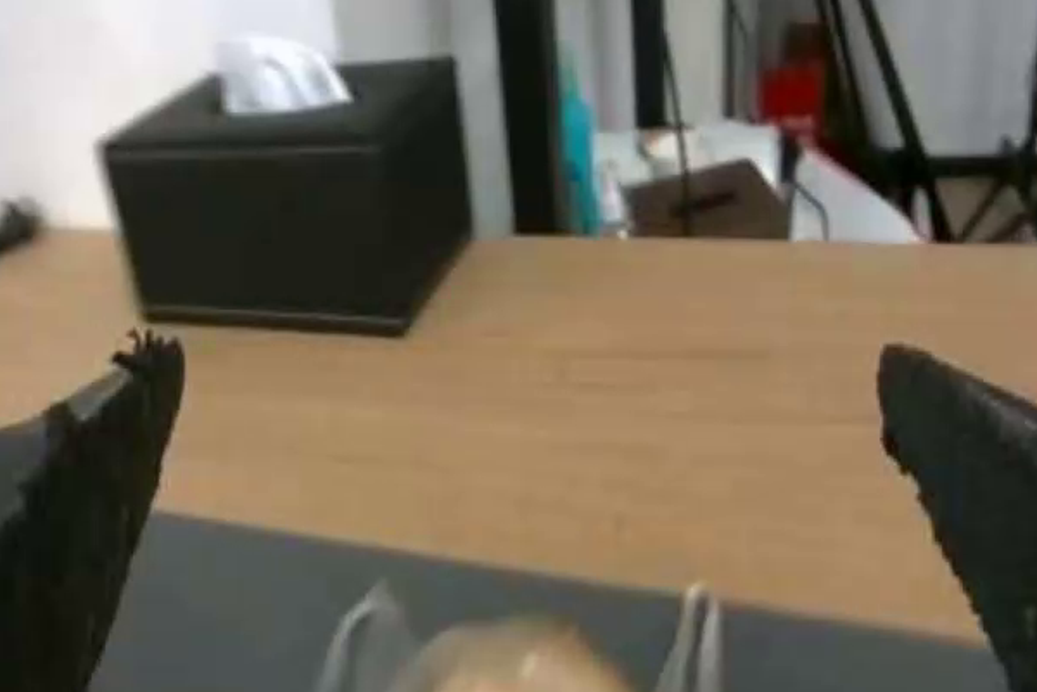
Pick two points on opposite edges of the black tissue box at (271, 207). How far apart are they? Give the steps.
Physical span ≈ 23.2 cm
Endpoints: (120, 221), (466, 191)
Span in pixels = sqrt((466 - 120)^2 + (221 - 191)^2) = 347 px
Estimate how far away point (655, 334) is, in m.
0.464
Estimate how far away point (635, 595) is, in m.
0.326
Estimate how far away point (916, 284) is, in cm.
45.7
